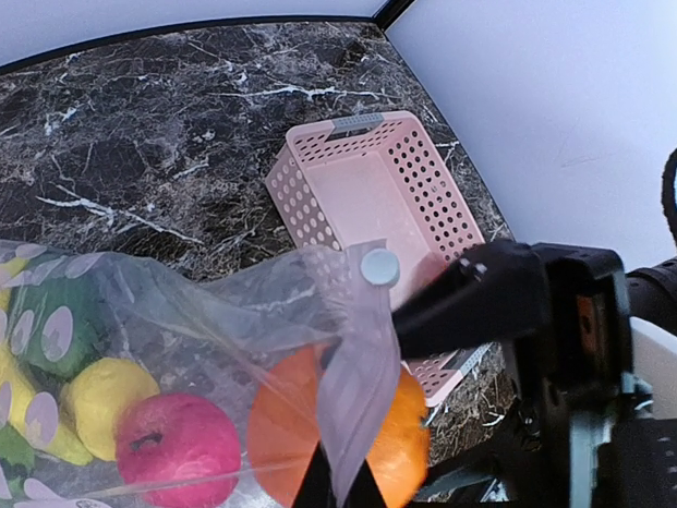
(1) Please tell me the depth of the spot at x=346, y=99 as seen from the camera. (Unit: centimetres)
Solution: 51.8 centimetres
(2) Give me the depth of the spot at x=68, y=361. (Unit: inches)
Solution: 7.9 inches
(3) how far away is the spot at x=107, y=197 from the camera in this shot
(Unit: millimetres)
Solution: 302 millimetres
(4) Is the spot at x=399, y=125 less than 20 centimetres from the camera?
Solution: no
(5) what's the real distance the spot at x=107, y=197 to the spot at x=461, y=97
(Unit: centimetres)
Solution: 65.2 centimetres
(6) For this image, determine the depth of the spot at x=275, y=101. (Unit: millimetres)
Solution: 445 millimetres
